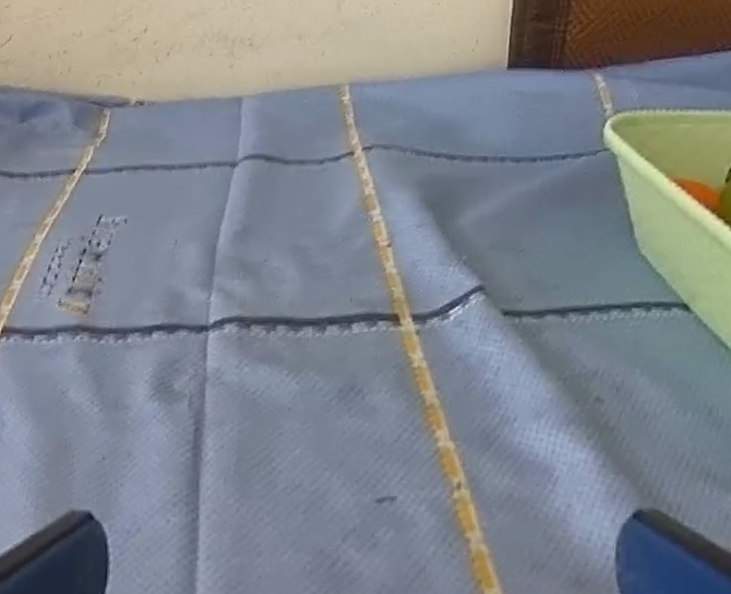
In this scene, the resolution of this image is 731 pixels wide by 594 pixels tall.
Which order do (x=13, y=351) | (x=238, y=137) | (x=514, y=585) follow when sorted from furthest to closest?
(x=238, y=137), (x=13, y=351), (x=514, y=585)

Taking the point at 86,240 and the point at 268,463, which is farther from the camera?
the point at 86,240

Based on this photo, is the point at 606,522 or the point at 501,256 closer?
the point at 606,522

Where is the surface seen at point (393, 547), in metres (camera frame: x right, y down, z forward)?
(0.007, 0.067, 0.212)

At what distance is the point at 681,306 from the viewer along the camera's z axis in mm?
315

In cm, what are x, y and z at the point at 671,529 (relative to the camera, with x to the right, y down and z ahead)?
(4.9, 3.7, 12.0)

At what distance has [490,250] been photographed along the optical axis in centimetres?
34.9

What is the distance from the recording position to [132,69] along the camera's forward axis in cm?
50.5

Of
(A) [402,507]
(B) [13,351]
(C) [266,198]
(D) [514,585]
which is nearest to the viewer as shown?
(D) [514,585]

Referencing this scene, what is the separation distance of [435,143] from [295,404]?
23.9 centimetres

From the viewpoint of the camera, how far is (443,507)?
0.739 ft

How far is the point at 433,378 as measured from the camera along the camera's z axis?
0.274m

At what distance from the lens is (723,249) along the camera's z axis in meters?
0.263

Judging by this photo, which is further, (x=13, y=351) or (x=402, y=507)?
(x=13, y=351)

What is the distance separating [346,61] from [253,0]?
2.90 inches

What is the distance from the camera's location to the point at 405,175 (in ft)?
1.306

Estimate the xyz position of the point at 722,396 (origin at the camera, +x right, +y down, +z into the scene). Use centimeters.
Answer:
(12.5, 3.4, 26.5)

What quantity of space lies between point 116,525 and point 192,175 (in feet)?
0.803

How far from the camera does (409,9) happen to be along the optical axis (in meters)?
0.502

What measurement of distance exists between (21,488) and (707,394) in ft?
0.750

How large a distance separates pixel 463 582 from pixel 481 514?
0.025 meters

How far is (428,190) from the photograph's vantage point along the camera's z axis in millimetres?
385

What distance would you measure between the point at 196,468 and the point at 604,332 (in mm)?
157
